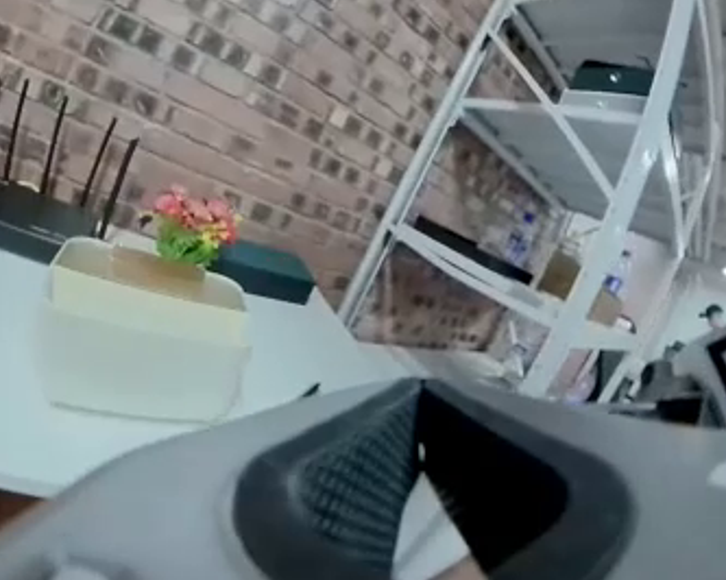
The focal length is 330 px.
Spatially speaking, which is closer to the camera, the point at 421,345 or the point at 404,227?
the point at 404,227

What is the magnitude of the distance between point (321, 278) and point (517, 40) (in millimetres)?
1054

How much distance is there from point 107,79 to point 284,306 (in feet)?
1.99

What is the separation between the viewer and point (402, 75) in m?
0.76

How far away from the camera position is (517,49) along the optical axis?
86.4 centimetres

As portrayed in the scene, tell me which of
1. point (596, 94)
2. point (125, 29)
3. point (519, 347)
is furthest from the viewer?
point (519, 347)

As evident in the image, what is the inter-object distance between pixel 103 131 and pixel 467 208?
3.526 ft

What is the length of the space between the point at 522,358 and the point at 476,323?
290 millimetres

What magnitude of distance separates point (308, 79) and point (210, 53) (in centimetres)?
23.1

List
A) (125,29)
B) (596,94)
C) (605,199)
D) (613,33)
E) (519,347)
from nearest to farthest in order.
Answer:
(125,29), (596,94), (613,33), (605,199), (519,347)

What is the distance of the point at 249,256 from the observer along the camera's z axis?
716 millimetres

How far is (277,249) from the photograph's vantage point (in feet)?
2.79

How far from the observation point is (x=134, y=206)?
2.100 feet

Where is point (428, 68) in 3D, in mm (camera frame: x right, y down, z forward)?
(178, -623, 779)

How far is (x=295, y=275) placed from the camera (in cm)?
74.9

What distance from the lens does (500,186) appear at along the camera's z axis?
1.13m

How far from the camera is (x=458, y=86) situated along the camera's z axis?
0.78m

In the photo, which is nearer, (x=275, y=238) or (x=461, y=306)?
(x=275, y=238)

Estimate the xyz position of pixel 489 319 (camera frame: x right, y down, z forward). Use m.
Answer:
(0.593, 0.153, 1.505)

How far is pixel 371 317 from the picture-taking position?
111.4cm

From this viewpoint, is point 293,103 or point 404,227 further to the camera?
point 404,227

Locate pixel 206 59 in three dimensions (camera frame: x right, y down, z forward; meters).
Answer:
(-0.348, -0.465, 0.557)

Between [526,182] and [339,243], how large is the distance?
84.5cm
